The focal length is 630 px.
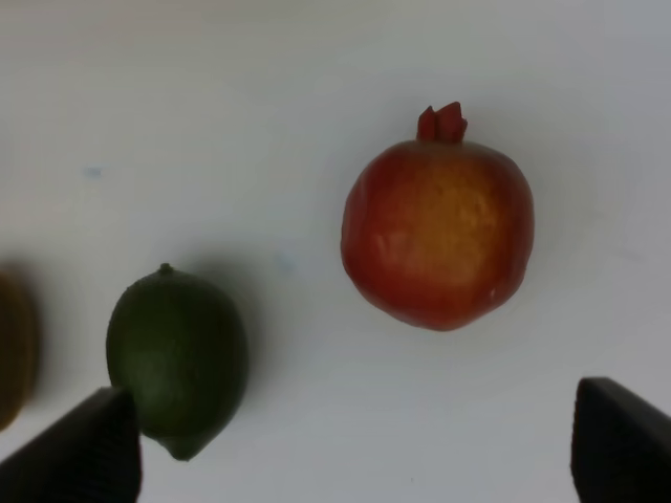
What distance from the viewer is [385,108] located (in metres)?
0.30

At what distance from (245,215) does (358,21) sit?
10.9cm

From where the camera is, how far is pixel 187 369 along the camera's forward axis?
25.7 cm

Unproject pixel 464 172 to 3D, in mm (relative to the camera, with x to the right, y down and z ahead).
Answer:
(48, -31, 231)

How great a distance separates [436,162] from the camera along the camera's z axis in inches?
9.24

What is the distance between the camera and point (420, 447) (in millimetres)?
297

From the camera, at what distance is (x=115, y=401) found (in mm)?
119

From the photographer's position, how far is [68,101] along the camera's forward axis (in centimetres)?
32.7

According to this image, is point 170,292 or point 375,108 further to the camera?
point 375,108

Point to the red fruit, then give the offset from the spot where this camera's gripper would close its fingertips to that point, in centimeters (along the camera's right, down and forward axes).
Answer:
(437, 237), offset (3.3, -3.8, 11.1)

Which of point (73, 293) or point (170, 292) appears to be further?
point (73, 293)

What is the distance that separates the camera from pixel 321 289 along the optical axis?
30.5 cm

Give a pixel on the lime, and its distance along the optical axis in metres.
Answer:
(177, 357), 0.257 metres

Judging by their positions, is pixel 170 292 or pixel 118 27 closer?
pixel 170 292

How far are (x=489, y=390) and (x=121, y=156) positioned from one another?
0.21 m

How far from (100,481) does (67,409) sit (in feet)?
0.05

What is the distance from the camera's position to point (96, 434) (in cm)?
10.9

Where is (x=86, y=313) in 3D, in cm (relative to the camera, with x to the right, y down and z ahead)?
(-12.5, 2.9, 32.2)

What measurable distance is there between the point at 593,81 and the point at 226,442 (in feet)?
0.80
